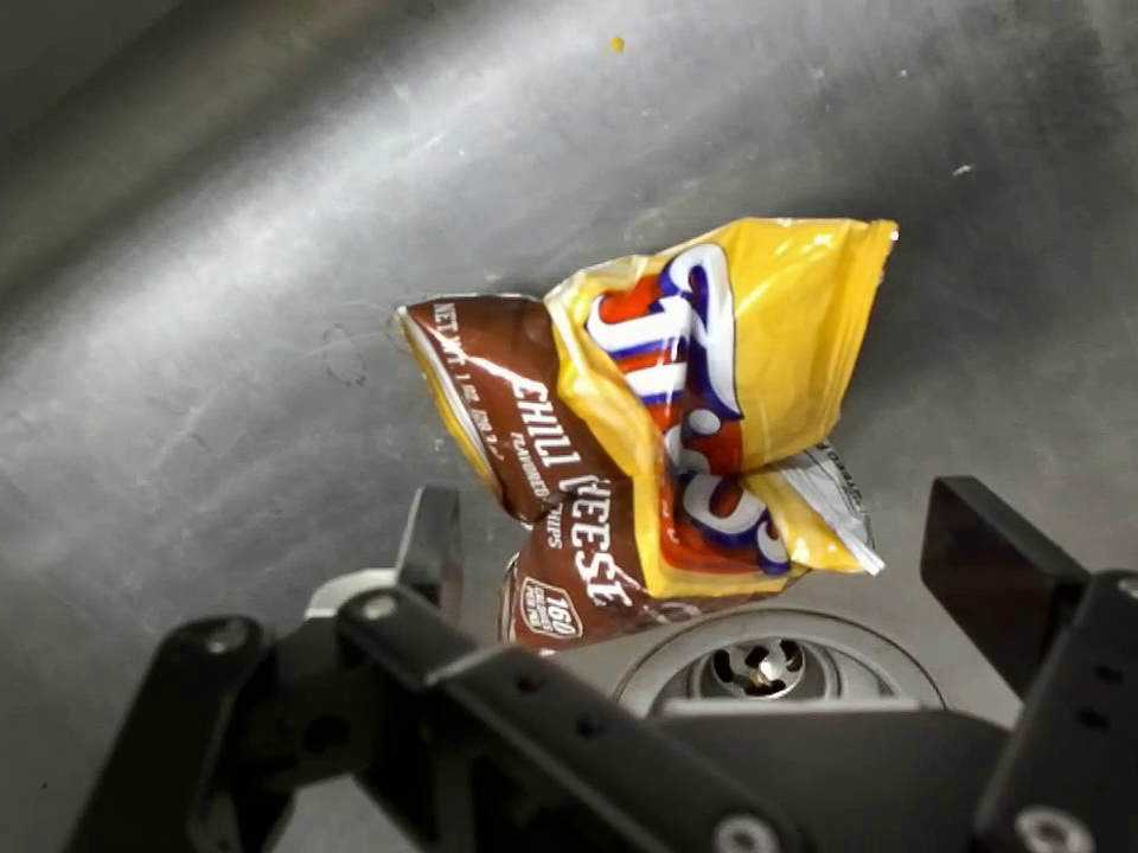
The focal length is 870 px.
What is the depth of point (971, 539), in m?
0.144
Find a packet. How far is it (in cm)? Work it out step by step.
Location: (640, 392)
Endpoints: (642, 256), (730, 605)
Size in the image = sqrt((730 - 642)^2 + (605 - 256)^2) = 360 px
Actual size ≈ 7.7 cm
Distance = focal length * actual size / size in the image = 870 * 7.7 / 360 = 18.6 cm
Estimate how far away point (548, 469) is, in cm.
19.0
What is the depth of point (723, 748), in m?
0.089
